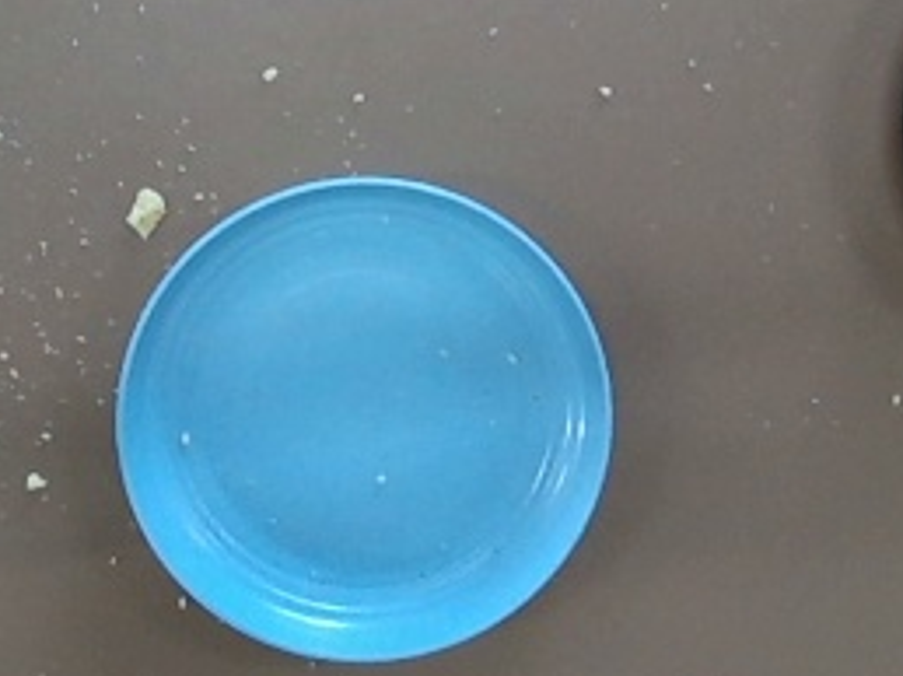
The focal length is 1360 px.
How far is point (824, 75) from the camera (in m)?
0.558
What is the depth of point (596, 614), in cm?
57.7
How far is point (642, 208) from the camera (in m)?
0.561
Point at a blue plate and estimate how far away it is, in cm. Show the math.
Pixel: (365, 387)
Opposite edges: (117, 420), (610, 420)
Size in pixels = 610 − 117 = 493 px
Physical size ≈ 19.7 cm
Distance from the camera = focal length × physical size / size in pixels = 1360 × 19.7 / 493 = 54.3 cm
